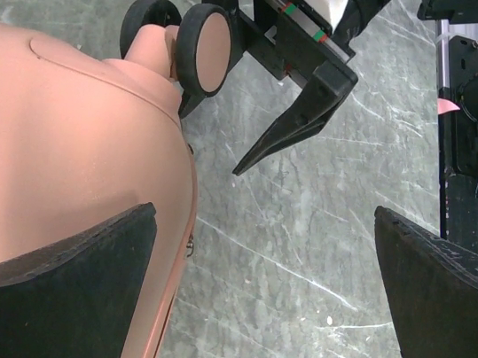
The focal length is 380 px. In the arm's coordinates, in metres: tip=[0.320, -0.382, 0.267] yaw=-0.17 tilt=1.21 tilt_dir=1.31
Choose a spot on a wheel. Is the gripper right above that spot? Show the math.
Wheel: pixel (152, 11)
Going straight down, the gripper lands at: (215, 261)
Offset right in the picture ~ -0.059 m
Offset up in the picture ~ 0.125 m
Picture right, in the arm's axes = (cos(yaw), sin(yaw)) = (cos(-0.17), sin(-0.17)) = (0.986, -0.169)
Picture up, in the arm's axes = (-sin(yaw), cos(yaw)) = (0.169, 0.986)
Move = offset right * picture right + offset up * picture up = -0.059 * (0.986, -0.169) + 0.125 * (0.169, 0.986) = (-0.037, 0.133) m
Goal = tip + move = (0.320, -0.382) + (-0.037, 0.133) = (0.283, -0.249) m
Length of the move = sqrt((-0.037)**2 + 0.133**2) = 0.138 m
Lined up (within 0.02 m)? 0.138 >= 0.02, so no
